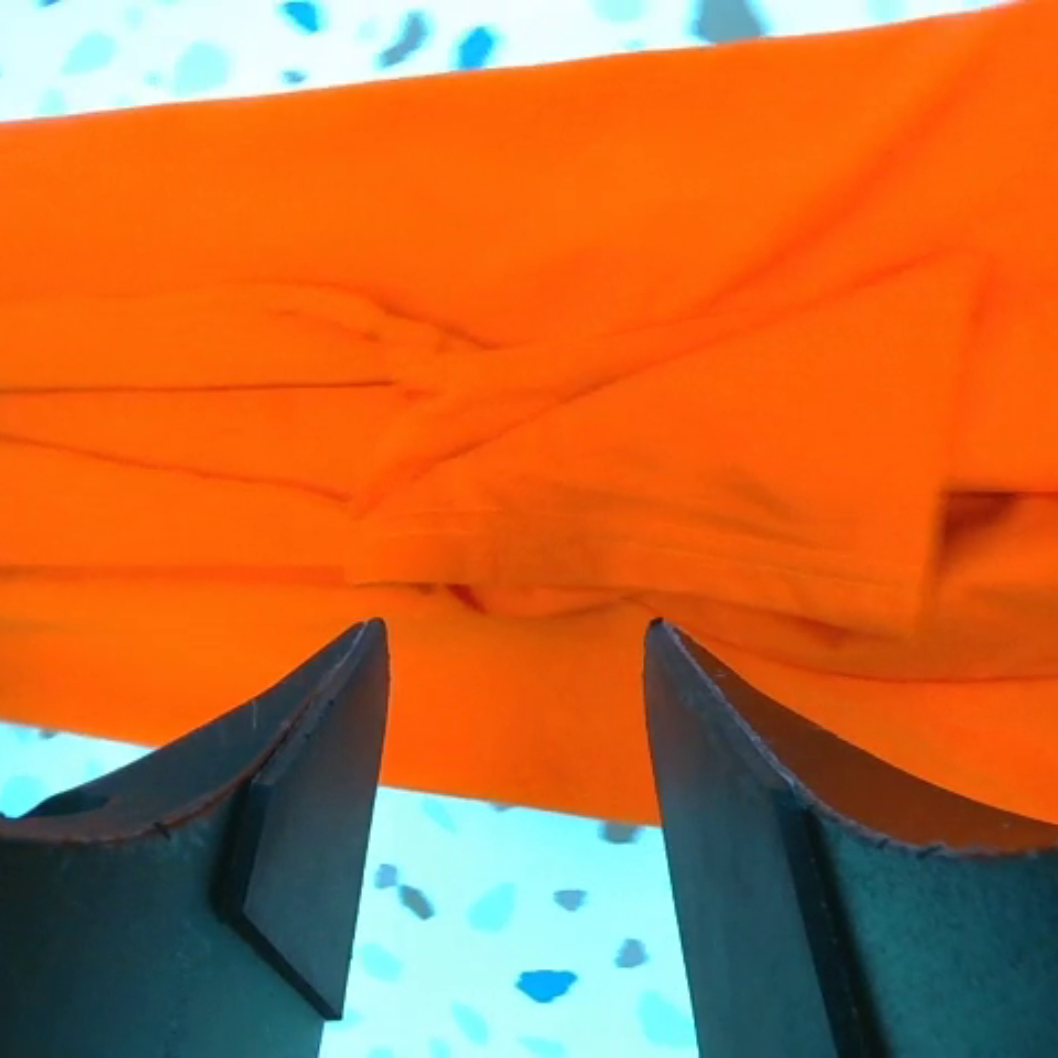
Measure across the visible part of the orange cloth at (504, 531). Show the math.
Real size ~ 21.1 cm
Endpoints: (504, 71), (504, 799)
Size in pixels = 799 - 71 = 728 px
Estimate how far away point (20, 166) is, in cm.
27.9
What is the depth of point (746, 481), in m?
0.213
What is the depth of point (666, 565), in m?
0.222
